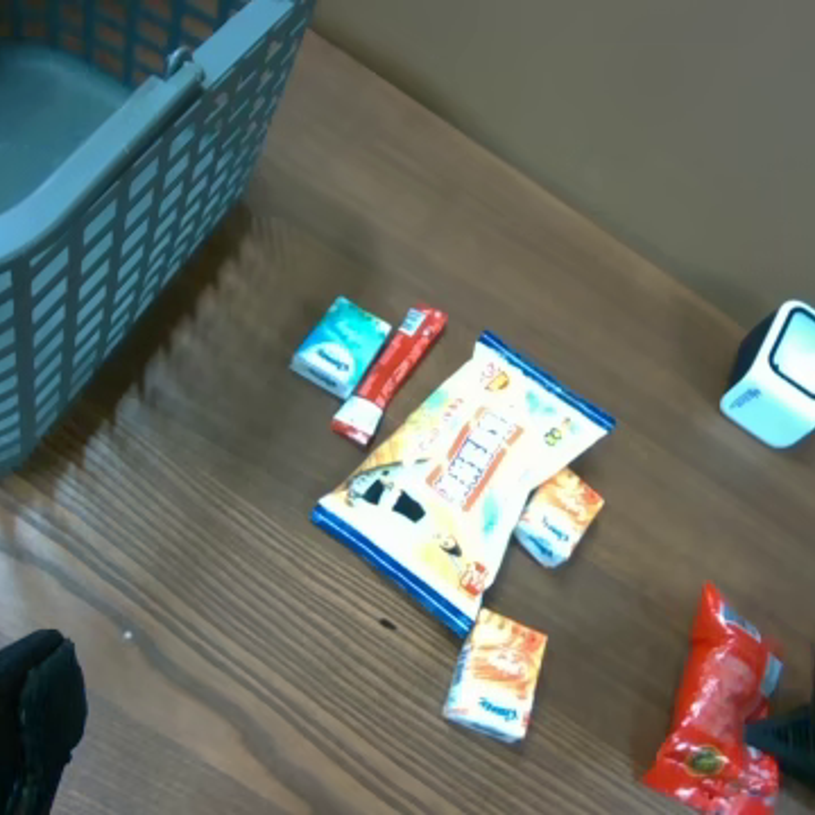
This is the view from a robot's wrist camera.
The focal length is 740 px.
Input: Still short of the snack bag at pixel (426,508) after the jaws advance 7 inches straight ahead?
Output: yes
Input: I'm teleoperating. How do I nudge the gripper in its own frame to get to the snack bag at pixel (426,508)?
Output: 0.6 inches left, 9.0 inches down, 15.0 inches forward
